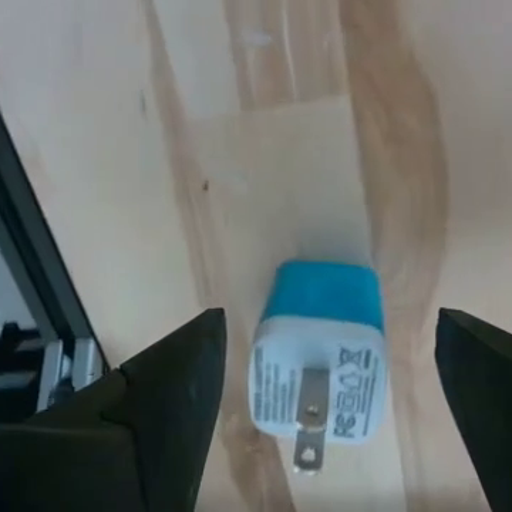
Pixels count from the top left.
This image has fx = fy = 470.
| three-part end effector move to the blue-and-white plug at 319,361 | left: 0.5 centimeters; down: 0.4 centimeters; back: 0.6 centimeters |
